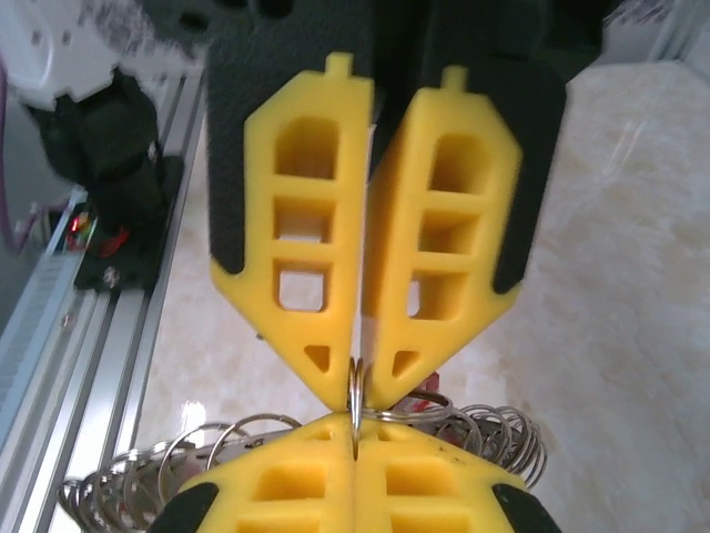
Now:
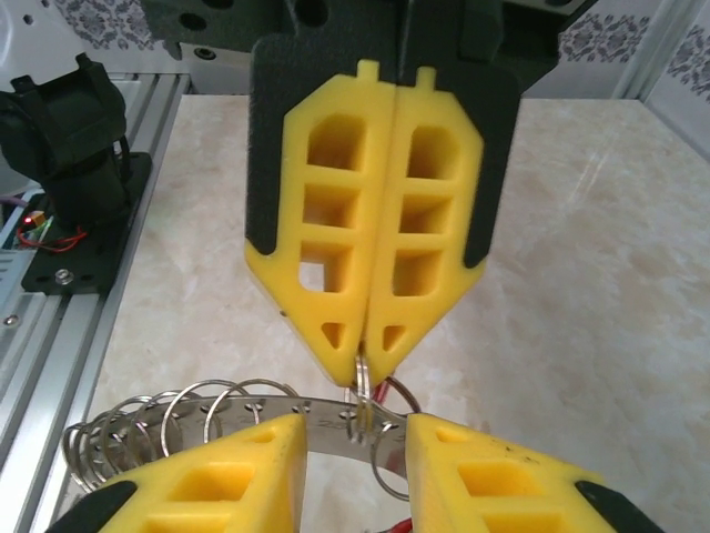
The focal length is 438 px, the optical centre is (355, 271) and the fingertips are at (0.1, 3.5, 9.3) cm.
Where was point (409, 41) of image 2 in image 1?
[435, 36]
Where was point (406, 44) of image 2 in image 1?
[431, 40]
